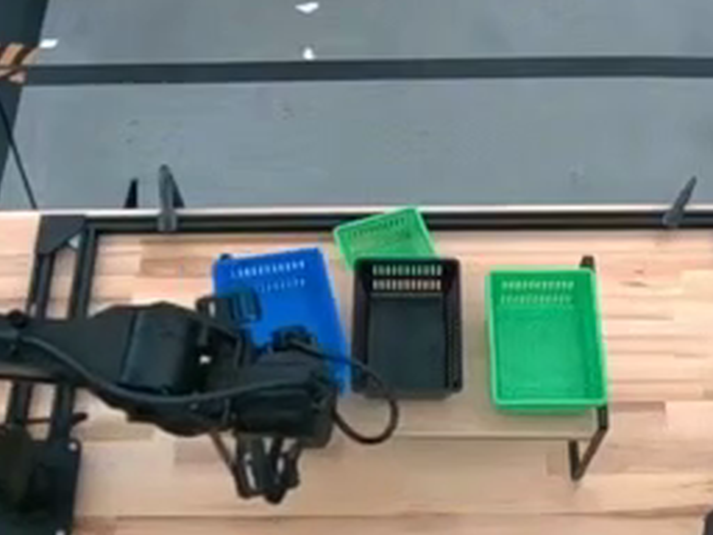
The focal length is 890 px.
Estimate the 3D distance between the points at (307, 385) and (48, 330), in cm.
18.4
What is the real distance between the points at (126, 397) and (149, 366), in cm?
2.8
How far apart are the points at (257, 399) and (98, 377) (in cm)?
11.1
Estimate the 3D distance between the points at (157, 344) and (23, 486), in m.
0.412
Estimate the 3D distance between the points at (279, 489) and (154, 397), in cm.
19.3
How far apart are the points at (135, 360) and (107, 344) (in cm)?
2.6
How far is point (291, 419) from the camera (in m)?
0.641
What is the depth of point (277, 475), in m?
0.761
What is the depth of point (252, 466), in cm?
76.6
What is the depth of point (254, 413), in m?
0.646
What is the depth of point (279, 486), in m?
0.760
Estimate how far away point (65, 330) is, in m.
0.618
